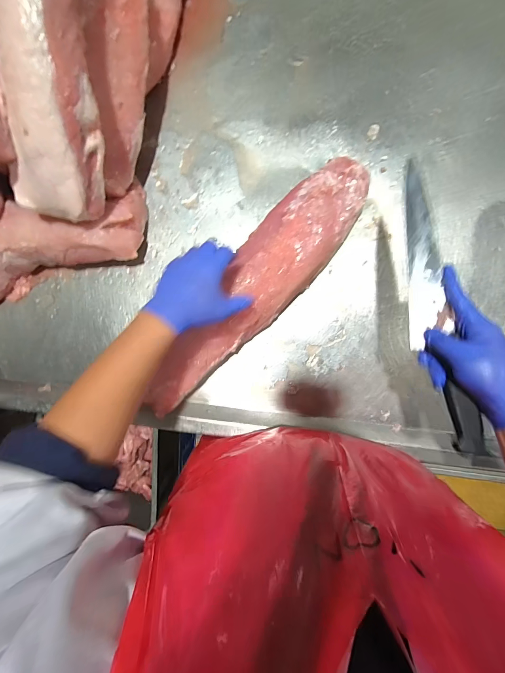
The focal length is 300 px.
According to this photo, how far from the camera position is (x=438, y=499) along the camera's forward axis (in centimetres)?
31.8

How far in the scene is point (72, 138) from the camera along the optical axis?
0.402 metres

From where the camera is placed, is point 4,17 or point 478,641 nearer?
point 478,641

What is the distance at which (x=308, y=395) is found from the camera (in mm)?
548

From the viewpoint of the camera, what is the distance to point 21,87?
1.211ft

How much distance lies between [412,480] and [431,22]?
71.6 cm

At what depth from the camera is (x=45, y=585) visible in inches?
7.93

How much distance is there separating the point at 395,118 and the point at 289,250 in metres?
0.304

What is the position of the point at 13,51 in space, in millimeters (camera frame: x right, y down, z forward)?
(-283, -338, 359)

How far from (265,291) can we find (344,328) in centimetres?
16.5

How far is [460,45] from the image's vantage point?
1.654ft

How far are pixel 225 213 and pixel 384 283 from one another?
310mm

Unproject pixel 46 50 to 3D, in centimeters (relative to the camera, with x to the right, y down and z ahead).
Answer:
(-24.3, -33.7, 35.7)

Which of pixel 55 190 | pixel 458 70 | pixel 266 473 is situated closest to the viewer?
pixel 266 473

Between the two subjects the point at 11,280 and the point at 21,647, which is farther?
the point at 11,280

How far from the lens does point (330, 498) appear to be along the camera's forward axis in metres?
0.287

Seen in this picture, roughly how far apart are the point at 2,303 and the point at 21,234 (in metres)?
0.165

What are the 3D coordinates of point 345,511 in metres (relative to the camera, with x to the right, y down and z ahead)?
(0.082, 0.154, 0.267)

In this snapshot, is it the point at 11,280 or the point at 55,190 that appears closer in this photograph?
the point at 55,190

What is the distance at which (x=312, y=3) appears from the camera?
0.528 metres

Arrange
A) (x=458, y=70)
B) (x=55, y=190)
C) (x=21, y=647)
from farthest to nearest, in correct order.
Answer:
1. (x=458, y=70)
2. (x=55, y=190)
3. (x=21, y=647)

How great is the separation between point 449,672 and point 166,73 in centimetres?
80.4

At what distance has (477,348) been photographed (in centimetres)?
32.7
